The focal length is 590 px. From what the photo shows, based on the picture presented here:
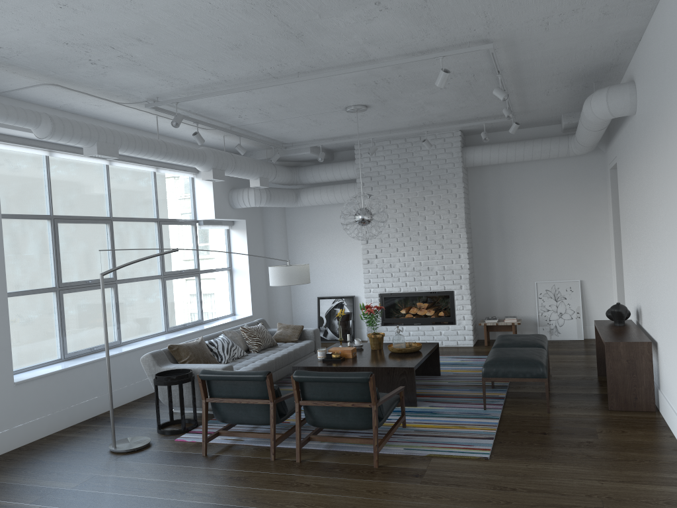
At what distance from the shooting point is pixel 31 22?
382cm

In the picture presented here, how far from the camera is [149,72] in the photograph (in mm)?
5007

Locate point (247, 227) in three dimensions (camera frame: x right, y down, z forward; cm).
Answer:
(-150, -43, 966)

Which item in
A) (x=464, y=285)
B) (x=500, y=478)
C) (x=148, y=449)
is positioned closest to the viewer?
(x=500, y=478)

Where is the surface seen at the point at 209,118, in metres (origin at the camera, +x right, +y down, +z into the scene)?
(-1.50, -1.59, 6.84)

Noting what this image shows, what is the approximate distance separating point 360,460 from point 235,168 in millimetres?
4662

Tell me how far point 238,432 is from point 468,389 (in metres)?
2.59

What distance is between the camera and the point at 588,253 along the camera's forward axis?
8.69 metres

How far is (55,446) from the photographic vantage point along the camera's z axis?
5312 mm

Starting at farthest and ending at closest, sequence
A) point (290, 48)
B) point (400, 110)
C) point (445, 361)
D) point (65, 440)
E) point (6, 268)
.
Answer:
1. point (6, 268)
2. point (445, 361)
3. point (400, 110)
4. point (65, 440)
5. point (290, 48)

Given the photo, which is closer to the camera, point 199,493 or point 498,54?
point 199,493

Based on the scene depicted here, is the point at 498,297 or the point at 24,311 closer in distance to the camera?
the point at 498,297

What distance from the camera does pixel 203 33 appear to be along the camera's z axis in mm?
4204

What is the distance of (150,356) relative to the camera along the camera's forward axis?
5.94m

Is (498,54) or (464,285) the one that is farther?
(464,285)

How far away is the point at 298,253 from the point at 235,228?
124cm

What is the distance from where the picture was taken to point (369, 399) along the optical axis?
4396 millimetres

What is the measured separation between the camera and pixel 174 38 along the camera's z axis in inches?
168

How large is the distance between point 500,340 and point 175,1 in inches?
188

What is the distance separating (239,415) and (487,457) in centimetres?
198

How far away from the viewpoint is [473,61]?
17.4ft

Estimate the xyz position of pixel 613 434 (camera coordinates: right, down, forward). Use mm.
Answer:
(2181, 1430, 4655)

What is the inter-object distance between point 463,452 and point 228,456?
1.86 meters
